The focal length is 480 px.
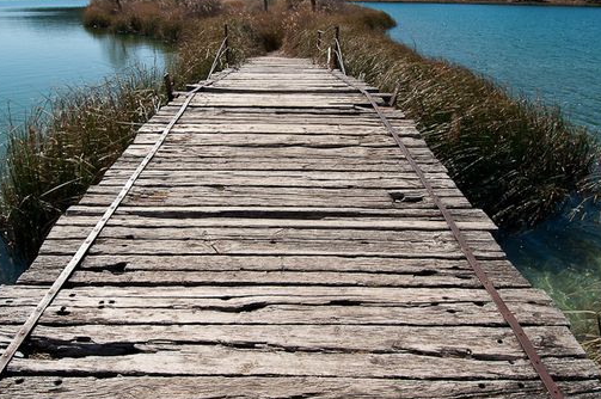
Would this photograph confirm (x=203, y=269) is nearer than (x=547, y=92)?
Yes

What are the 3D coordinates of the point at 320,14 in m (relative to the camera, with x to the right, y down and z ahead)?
(0.78, -7.25, 18.34)

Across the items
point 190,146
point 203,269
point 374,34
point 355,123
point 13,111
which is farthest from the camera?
point 374,34

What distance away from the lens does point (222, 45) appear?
10067mm

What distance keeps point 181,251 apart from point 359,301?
1.03 m

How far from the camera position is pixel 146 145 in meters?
4.30

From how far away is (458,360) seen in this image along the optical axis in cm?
198

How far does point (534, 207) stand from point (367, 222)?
4319 millimetres

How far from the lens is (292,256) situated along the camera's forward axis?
2664mm

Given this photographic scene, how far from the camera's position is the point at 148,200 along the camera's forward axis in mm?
3245

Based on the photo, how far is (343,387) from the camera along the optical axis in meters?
1.81

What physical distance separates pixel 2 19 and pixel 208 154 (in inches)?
1668

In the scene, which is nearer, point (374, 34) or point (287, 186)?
point (287, 186)

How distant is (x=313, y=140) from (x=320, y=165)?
71cm

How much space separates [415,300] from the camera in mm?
2327

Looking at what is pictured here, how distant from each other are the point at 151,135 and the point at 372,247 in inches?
108

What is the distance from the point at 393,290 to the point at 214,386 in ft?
3.31

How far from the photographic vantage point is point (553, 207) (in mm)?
6644

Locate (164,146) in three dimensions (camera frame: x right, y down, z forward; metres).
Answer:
(-1.27, -0.50, 4.33)

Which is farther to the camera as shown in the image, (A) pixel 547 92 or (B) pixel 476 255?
(A) pixel 547 92

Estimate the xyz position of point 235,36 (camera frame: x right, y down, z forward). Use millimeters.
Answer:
(-1848, -4658, 13218)

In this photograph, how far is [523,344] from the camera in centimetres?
204

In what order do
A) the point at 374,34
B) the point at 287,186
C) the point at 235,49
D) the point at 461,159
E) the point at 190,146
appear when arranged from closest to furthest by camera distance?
the point at 287,186
the point at 190,146
the point at 461,159
the point at 235,49
the point at 374,34
